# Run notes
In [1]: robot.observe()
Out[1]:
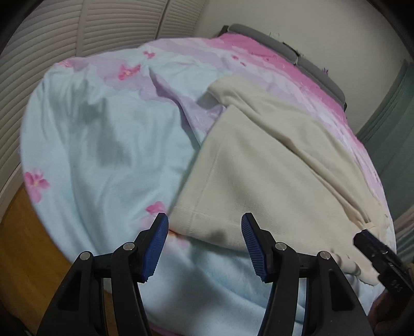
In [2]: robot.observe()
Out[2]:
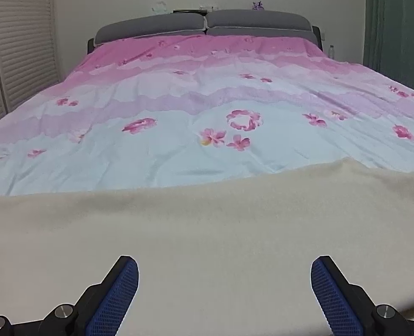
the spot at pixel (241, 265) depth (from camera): 0.221 m
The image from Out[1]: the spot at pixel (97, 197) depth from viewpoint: 0.129 m
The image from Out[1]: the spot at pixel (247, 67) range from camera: 0.540 m
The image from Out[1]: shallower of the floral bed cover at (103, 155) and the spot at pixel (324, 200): The floral bed cover at (103, 155)
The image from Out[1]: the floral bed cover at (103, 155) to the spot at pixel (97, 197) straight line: 0.050 m
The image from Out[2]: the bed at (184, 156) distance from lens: 0.411 m
